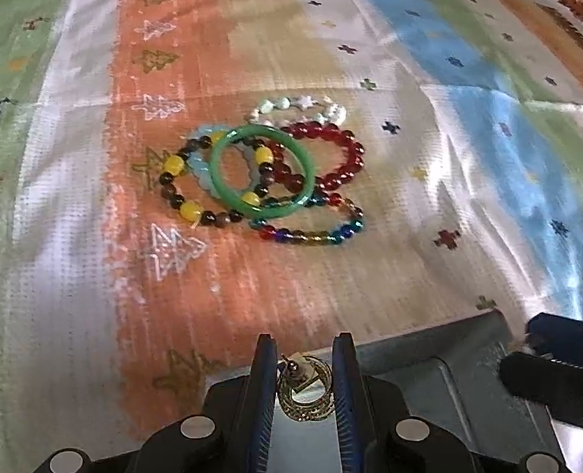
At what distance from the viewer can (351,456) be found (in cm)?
7.7

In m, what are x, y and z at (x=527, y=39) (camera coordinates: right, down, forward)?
(0.391, -0.332, 0.582)

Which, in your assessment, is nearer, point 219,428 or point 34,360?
point 219,428

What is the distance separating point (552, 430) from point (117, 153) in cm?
31.4

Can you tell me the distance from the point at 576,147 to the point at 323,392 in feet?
1.526

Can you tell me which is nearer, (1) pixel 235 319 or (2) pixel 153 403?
(2) pixel 153 403

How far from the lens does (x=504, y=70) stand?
474 millimetres

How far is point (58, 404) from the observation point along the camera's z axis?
0.606ft

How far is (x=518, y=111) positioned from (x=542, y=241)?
0.609 feet

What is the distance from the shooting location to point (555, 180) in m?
0.371

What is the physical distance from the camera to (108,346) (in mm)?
212

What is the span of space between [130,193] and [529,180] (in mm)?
347

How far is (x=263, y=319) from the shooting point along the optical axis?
0.789ft

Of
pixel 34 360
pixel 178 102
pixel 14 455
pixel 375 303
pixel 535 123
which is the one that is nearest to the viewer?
pixel 14 455

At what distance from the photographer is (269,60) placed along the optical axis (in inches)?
14.96

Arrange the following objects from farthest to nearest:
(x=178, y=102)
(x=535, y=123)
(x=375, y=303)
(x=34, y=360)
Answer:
1. (x=535, y=123)
2. (x=178, y=102)
3. (x=375, y=303)
4. (x=34, y=360)

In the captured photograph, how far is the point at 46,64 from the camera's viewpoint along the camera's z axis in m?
0.333

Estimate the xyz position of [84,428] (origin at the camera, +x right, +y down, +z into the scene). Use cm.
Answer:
(-10.5, 9.6, 18.2)

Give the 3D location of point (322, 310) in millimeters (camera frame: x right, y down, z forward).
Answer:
(18, 44, 249)

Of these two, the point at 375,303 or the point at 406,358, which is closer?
the point at 406,358

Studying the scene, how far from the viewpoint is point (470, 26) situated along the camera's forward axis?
1.773 ft

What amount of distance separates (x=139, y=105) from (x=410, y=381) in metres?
0.285

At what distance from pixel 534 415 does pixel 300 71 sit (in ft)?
1.102
